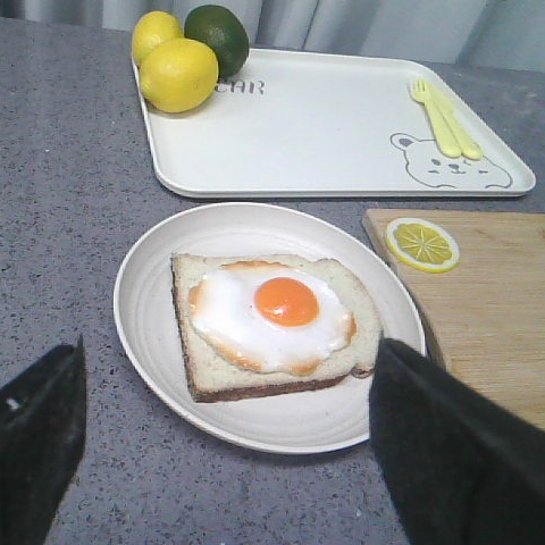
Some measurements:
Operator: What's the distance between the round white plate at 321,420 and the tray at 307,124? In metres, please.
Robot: ~0.345 m.
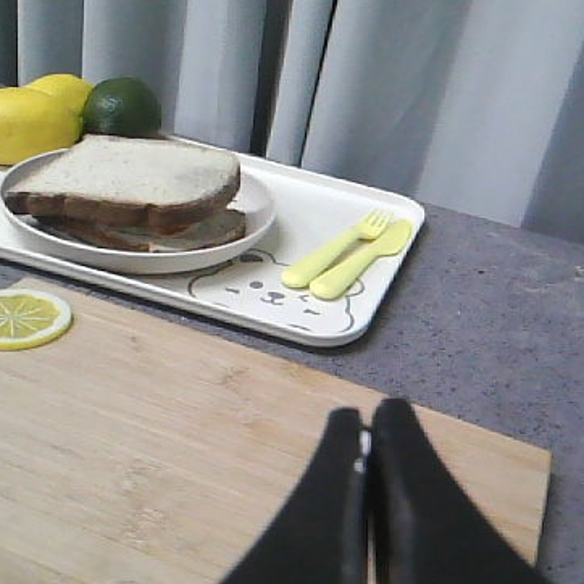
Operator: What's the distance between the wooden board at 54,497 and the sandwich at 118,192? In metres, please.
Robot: ~0.245 m.
